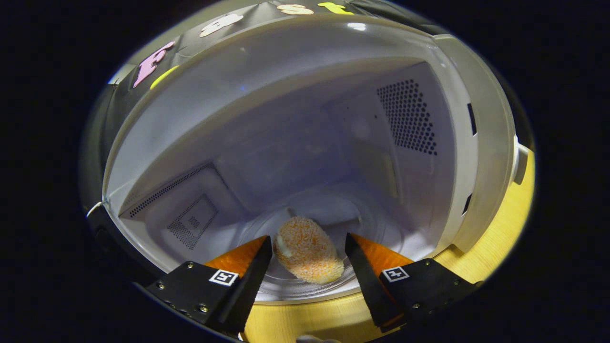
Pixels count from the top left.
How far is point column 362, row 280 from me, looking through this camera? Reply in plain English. Looking through the camera, point column 362, row 280 is about 7.9 cm away.
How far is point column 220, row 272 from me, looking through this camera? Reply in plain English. Point column 220, row 272 has a depth from the camera of 6.3 cm.
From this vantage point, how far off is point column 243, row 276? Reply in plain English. The estimated depth of point column 243, row 276 from the camera is 6.9 cm.
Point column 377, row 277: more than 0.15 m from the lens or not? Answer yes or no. No.
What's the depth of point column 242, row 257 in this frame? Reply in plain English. Point column 242, row 257 appears at a camera distance of 9.2 cm.
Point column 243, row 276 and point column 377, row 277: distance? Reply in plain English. Straight-line distance, point column 243, row 276 to point column 377, row 277: 8.2 cm.
